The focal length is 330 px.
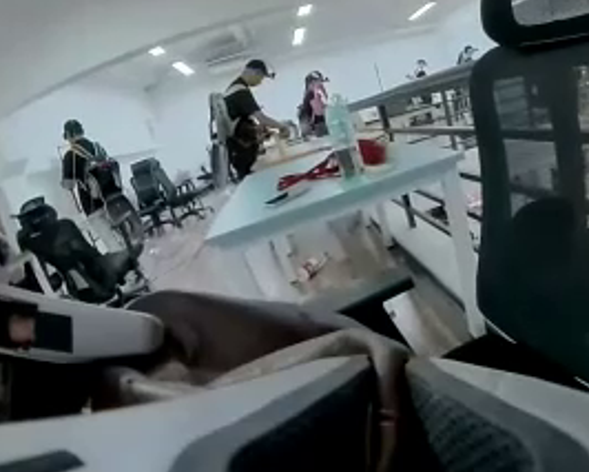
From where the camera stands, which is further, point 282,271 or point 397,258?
point 282,271

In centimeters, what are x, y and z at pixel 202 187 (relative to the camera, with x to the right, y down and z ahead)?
(-144.2, -73.5, 528.2)

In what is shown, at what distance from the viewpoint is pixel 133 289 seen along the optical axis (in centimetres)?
278.9

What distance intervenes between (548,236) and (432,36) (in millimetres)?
5082

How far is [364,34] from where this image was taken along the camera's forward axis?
13.624 ft

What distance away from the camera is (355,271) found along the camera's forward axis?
2.09 m

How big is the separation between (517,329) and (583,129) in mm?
352

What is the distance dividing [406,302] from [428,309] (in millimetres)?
143

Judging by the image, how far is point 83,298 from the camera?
2.35 m

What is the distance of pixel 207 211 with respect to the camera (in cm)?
506.5

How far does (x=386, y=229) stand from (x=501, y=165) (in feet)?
5.60

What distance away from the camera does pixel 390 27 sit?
4.11 meters

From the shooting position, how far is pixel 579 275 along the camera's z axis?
349mm

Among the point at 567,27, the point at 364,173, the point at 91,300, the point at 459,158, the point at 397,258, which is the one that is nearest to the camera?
the point at 567,27

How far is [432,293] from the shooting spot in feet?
5.09

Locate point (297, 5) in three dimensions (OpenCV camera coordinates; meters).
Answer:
(-0.075, -2.292, 2.942)

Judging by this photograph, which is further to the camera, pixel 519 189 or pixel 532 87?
pixel 519 189

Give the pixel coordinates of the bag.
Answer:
[231, 329]
